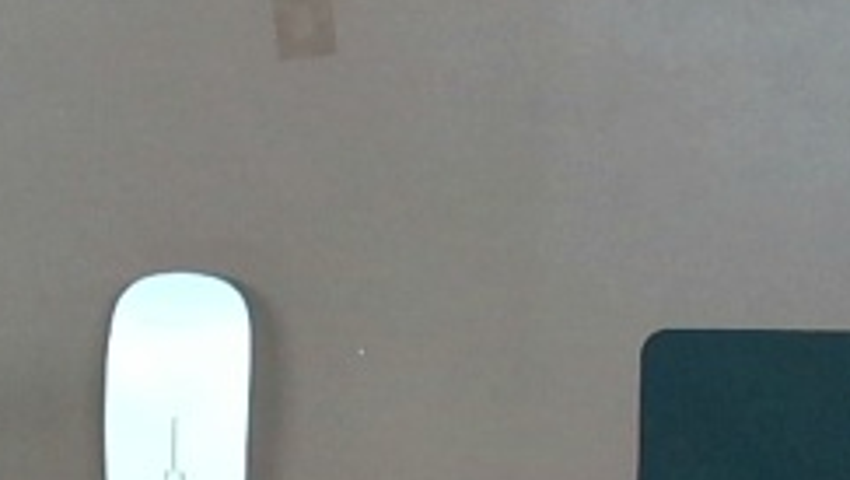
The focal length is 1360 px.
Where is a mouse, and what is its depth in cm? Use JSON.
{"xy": [180, 334], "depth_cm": 54.8}
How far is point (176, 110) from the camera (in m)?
0.546
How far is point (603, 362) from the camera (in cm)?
56.0
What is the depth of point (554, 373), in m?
0.561
